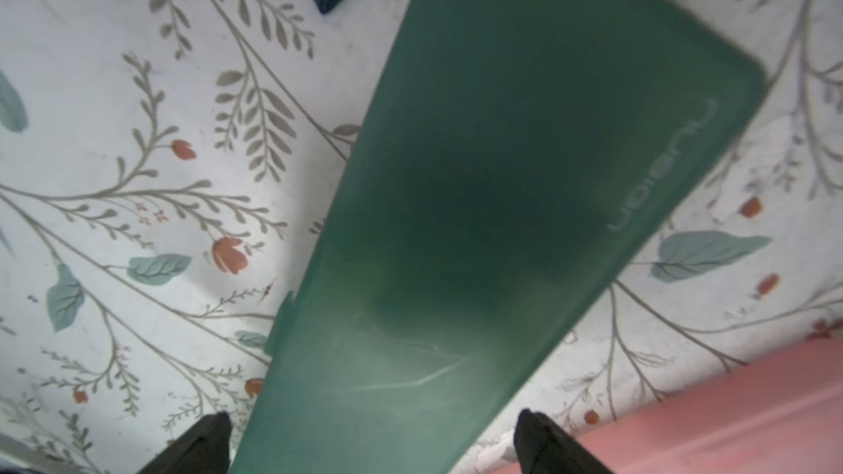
To grasp the pink case at [740, 456], the jaws have to slide right.
In the pointing direction, the distance still to close between the jaws and the pink case at [740, 456] is 0.005 metres.
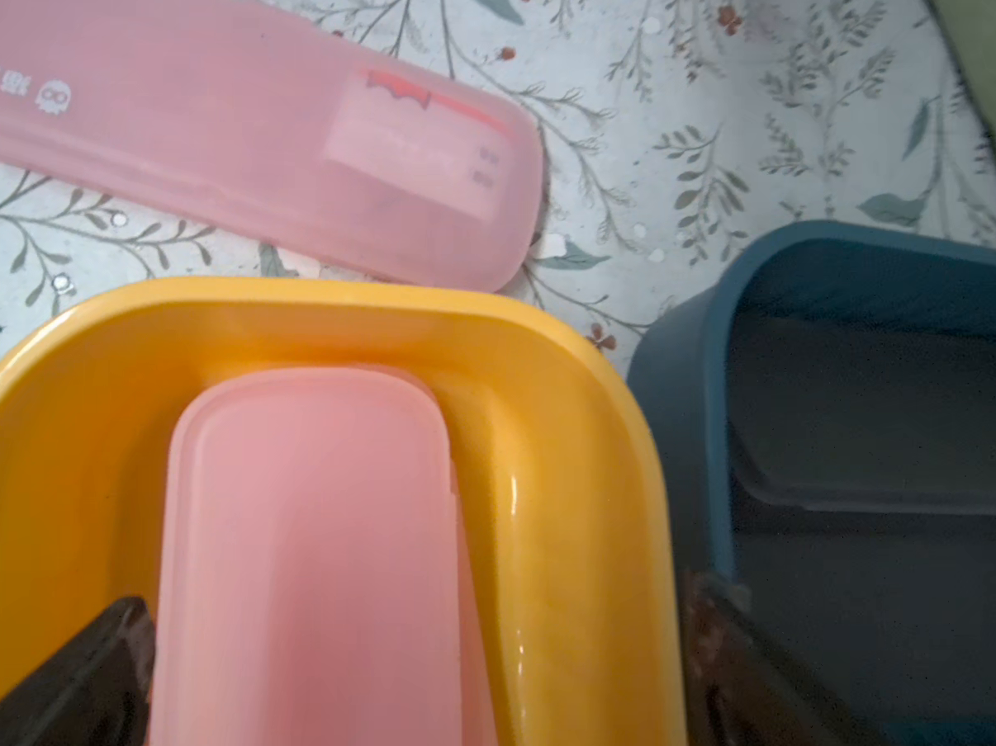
To grasp the blue bin at [875, 280], the jaws have to slide right.
In the pointing direction, the distance still to close between the jaws and the pink case at [159, 91] is 0.135 metres.
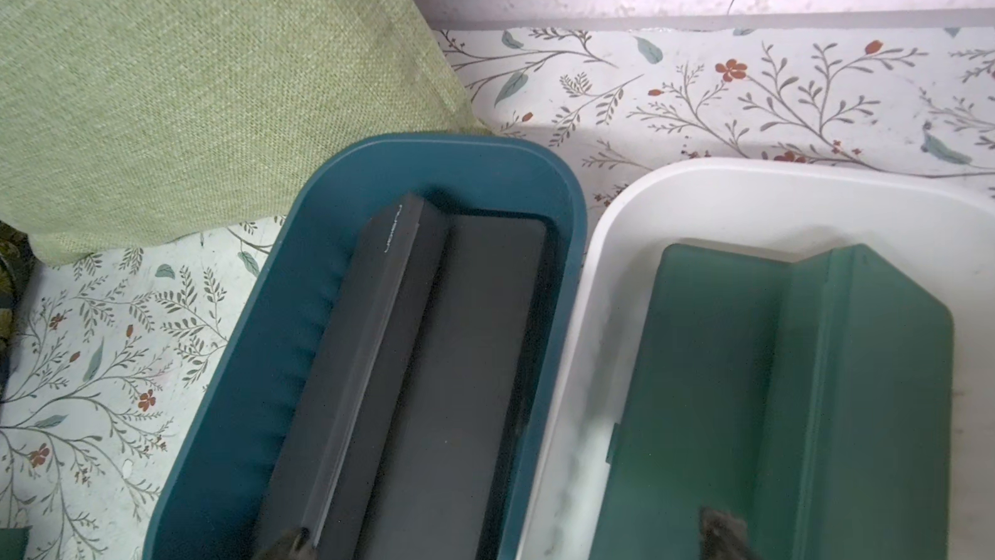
To grasp the blue bin at [476, 174], the jaws have to slide left.
In the pointing direction, the distance still to close between the jaws and the white bin at [861, 208] is 0.115 metres.
